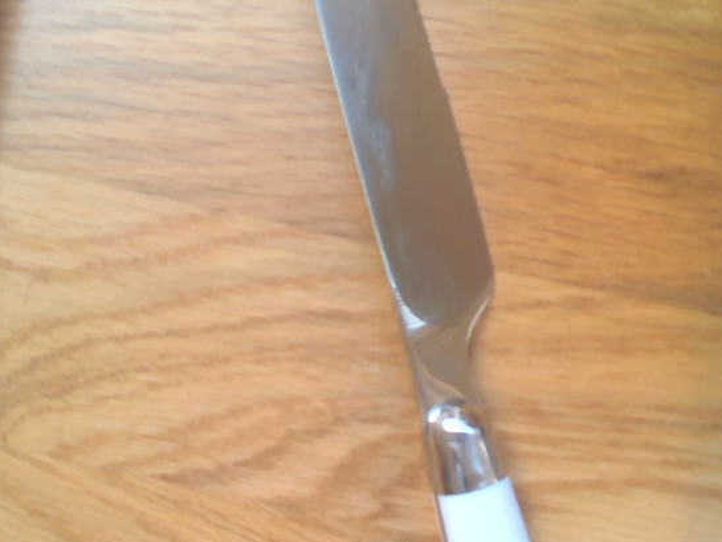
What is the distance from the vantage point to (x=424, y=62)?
0.157m

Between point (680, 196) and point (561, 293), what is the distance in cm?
2.9

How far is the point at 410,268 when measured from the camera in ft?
0.512

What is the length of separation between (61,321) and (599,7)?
12.2 cm

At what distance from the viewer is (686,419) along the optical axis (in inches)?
5.95

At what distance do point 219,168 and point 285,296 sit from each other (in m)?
0.029

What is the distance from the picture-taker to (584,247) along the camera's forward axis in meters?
0.153

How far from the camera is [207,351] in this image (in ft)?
0.527

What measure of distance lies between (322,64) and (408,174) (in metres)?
0.029

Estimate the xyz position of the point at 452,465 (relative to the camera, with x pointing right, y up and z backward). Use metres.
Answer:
(0.017, -0.036, -0.149)

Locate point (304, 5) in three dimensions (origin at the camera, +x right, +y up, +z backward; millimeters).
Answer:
(-11, 53, -162)

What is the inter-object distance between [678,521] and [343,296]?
0.076m

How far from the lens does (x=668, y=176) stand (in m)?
0.152

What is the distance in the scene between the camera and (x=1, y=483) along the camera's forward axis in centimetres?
16.2

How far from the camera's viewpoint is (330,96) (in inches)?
6.34

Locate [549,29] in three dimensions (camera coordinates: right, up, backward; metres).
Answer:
(0.036, 0.046, -0.155)

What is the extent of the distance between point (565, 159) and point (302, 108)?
2.07 inches

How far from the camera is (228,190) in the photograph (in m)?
0.162
